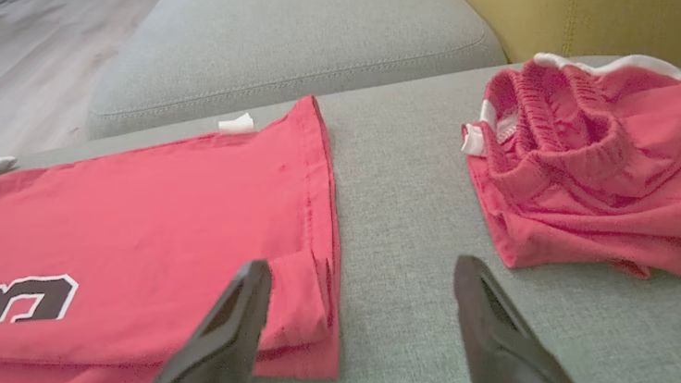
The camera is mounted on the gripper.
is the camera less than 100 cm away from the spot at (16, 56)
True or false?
false
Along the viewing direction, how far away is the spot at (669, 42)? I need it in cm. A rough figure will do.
50 cm
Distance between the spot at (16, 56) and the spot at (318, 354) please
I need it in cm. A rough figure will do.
256 cm
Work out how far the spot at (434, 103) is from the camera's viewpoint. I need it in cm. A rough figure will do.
37 cm
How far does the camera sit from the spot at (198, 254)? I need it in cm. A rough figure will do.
24 cm
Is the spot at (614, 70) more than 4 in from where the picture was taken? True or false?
true
